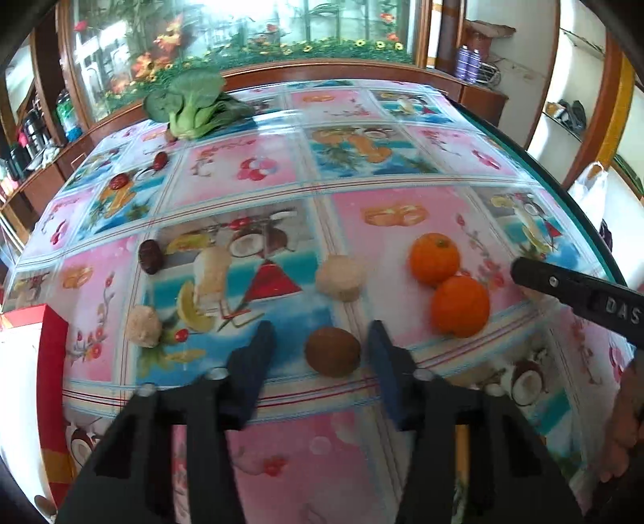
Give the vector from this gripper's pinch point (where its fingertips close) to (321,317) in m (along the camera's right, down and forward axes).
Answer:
(0.001, -0.007, 0.001)

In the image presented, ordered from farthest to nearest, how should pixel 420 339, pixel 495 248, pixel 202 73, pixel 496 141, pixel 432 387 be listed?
pixel 496 141 > pixel 202 73 > pixel 495 248 > pixel 420 339 > pixel 432 387

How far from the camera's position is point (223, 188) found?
20.1cm

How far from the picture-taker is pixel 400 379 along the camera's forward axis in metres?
0.076

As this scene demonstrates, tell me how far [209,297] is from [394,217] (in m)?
0.139

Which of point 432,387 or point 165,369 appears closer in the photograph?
point 432,387

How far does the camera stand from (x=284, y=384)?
0.110 metres

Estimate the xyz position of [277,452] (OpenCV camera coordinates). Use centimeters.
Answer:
(-1.9, 8.6, 8.9)

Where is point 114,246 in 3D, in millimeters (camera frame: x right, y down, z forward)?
(-184, -17, 165)

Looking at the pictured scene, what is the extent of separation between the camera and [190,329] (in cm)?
12.6

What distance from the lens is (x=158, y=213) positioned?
0.186 meters

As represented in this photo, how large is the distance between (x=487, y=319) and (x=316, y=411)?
0.096 m

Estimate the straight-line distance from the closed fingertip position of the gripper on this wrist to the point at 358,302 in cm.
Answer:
2.7

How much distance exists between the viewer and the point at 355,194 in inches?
7.58

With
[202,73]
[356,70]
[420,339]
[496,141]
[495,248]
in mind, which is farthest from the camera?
[356,70]

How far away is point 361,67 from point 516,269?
121.3cm

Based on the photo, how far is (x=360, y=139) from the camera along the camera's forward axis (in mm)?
255

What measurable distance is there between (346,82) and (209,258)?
1.418 ft

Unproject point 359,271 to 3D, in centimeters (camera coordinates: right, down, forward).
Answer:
(2.1, 0.3, 13.3)

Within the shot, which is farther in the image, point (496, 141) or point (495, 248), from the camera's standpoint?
point (496, 141)

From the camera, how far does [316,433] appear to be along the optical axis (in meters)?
0.096

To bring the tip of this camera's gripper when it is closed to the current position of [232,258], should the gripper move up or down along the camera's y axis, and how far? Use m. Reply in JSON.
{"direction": "up", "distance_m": 0.040}

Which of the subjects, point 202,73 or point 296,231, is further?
point 202,73

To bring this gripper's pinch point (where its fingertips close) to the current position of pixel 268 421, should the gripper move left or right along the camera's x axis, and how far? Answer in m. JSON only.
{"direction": "left", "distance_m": 0.024}

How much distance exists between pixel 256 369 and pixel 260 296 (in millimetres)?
60

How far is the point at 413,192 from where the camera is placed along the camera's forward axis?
0.196 meters

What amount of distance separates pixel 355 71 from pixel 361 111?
0.907m
